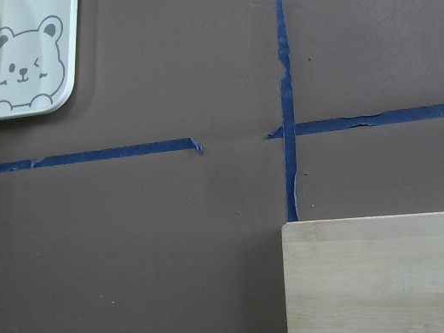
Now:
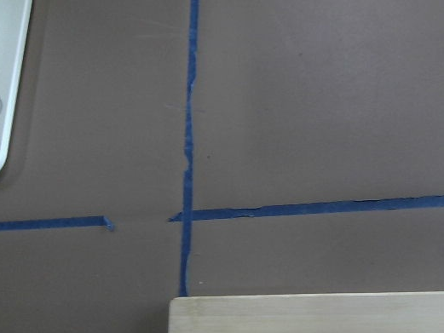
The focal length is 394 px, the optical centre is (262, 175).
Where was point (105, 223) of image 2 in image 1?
[193, 146]
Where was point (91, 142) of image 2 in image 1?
[167, 56]
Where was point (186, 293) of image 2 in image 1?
[297, 218]
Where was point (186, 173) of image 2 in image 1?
[283, 81]
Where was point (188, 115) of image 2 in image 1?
[281, 12]
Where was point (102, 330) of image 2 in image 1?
[202, 264]
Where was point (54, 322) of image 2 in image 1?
[146, 257]
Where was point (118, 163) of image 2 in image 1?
[202, 77]
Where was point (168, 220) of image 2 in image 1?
[266, 137]
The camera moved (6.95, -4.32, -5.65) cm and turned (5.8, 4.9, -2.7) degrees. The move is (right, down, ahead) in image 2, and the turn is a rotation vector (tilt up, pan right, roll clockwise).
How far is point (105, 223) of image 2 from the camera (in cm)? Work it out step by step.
In image 1: (193, 146)
Lens distortion: small
With the camera's turn undone = (193, 146) rotated by (-5.8, -4.9, 2.7) degrees = (158, 182)
Shift in x = 158 - 105 = 53 px
Pixels from centre = 158 - 262 = -104 px
Depth = (focal length · move right - pixels from centre · move ahead) / shift = (394 · 6.95 - (-104) · (-5.65)) / 53 = (2738.3 - 587.6) / 53 = 2150.7 / 53 = 40.6 cm
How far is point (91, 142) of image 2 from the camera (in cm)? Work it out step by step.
In image 1: (167, 56)
Lens distortion: small
With the camera's turn undone = (167, 56) rotated by (-5.8, -4.9, 2.7) degrees = (138, 91)
Shift in y = 91 - 142 = -51 px
Pixels from centre = 91 - 175 = -84 px
Depth = (focal length · move down - pixels from centre · move ahead) / shift = (394 · (-4.32) - (-84) · (-5.65)) / (-51) = (-1702.08 - 474.6) / (-51) = -2176.68 / (-51) = 42.7 cm
